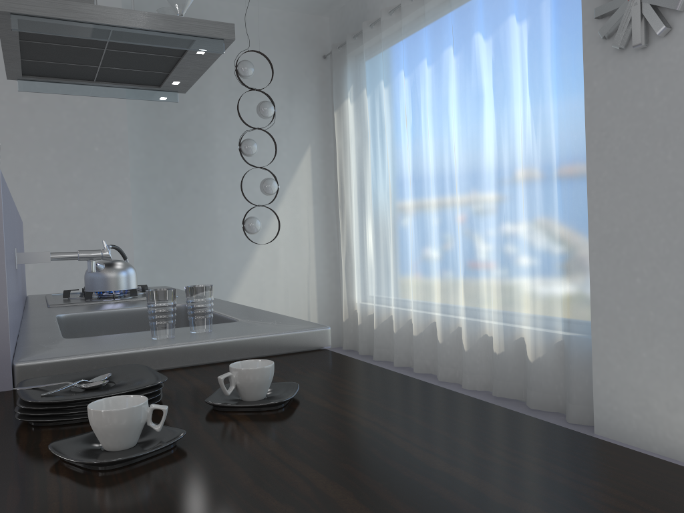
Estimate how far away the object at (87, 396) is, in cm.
104.3
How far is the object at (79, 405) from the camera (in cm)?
104.3
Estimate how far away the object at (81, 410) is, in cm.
104.3
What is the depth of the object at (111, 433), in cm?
81.2
